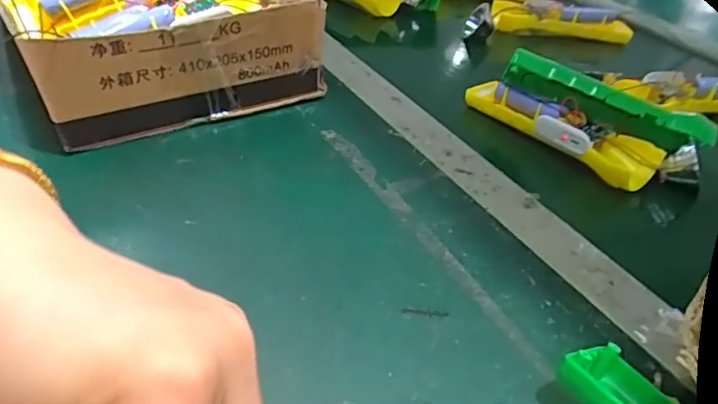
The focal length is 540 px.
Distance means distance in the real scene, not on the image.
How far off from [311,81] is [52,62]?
191 mm

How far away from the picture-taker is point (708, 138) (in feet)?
1.350

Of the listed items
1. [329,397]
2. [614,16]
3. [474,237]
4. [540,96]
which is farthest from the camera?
[614,16]

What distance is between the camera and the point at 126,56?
1.171ft

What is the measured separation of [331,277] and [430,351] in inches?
2.85

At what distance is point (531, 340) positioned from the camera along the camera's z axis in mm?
285

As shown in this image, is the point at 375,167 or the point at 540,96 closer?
the point at 375,167

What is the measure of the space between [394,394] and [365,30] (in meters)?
0.503

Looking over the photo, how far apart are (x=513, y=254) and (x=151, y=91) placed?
0.273m

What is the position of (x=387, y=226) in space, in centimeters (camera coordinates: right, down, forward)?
(1.8, 1.6, 34.7)

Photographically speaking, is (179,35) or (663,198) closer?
(179,35)

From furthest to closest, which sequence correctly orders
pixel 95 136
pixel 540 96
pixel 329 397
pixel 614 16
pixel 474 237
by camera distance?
pixel 614 16, pixel 540 96, pixel 95 136, pixel 474 237, pixel 329 397

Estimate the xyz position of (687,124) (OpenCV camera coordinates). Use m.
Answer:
(0.254, -0.060, 0.414)

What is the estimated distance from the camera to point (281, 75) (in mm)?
433

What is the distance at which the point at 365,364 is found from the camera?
10.39 inches

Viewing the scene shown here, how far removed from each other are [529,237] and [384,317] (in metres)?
0.121

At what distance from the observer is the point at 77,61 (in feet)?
1.143

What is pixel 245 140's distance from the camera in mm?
424

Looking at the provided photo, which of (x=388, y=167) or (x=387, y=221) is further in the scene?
(x=388, y=167)

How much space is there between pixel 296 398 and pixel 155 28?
264 mm

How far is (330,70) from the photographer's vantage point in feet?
1.677

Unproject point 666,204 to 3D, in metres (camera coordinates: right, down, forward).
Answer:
(0.245, 0.002, 0.427)

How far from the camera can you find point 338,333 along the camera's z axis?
0.910 feet
